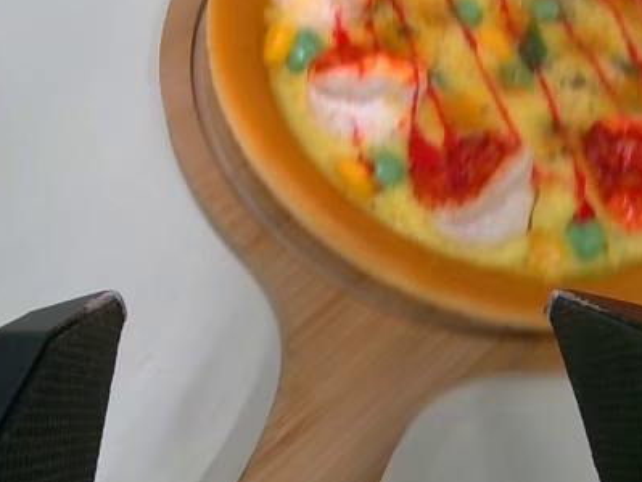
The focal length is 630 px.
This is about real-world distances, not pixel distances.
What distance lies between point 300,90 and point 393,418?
0.09 m

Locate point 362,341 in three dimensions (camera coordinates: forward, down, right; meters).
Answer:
(0.165, 0.026, 0.010)

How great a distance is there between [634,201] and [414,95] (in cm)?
6.0

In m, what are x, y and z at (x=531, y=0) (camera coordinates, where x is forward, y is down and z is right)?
(0.190, -0.070, 0.062)

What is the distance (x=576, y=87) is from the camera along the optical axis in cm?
17.8

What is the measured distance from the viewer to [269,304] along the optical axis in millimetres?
171

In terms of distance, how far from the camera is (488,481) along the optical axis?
0.524 feet

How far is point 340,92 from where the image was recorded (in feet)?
0.53

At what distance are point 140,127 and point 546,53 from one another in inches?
4.77

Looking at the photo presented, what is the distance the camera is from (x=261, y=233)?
0.573 feet

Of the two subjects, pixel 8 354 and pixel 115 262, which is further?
pixel 115 262

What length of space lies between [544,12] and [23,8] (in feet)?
0.55

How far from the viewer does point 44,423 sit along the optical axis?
6.9 centimetres

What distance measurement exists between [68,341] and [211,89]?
124 mm

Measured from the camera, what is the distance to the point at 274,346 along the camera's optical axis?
0.547 feet

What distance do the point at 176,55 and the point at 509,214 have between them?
111 mm

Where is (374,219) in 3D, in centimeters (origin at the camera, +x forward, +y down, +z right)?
(15.4, -0.5, 1.2)

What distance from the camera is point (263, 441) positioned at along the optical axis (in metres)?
0.15

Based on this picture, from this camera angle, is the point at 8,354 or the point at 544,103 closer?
the point at 8,354

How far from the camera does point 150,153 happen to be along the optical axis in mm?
191
